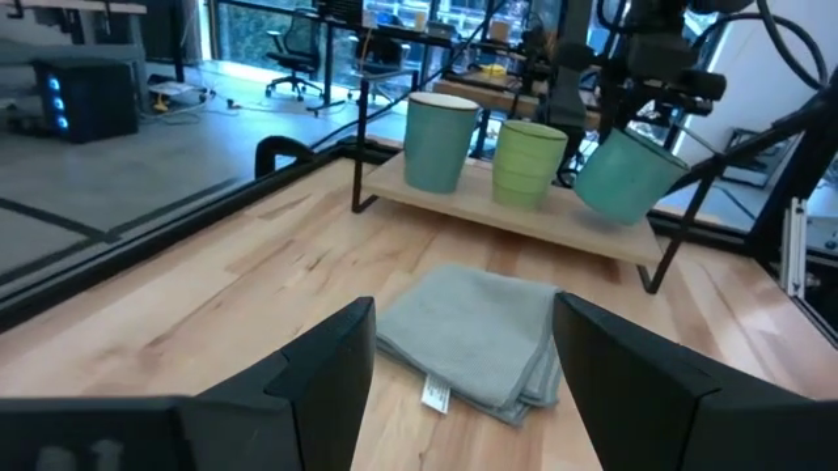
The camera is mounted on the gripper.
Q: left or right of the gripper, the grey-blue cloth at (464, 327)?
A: right
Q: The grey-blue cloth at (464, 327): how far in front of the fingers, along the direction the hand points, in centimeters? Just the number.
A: 23.7
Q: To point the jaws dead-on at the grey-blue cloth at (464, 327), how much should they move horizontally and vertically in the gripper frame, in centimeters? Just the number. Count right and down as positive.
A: [2.6, 15.0]
